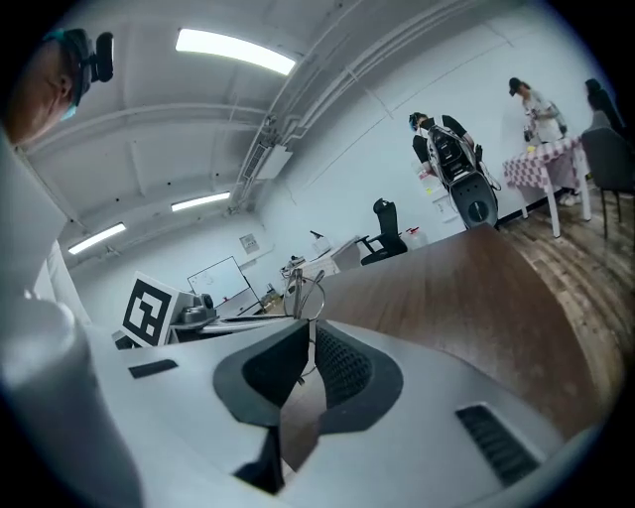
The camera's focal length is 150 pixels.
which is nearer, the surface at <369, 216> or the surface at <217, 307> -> The surface at <369, 216>
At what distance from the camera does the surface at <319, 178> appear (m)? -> 2.79 metres
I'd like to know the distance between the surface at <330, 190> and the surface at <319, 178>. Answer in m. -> 0.36 metres
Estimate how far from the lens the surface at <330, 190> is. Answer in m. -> 2.74 metres
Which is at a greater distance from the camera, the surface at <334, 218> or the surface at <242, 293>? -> The surface at <242, 293>
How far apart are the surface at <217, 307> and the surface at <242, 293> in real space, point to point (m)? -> 0.83 metres
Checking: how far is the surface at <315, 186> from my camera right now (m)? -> 2.93 metres
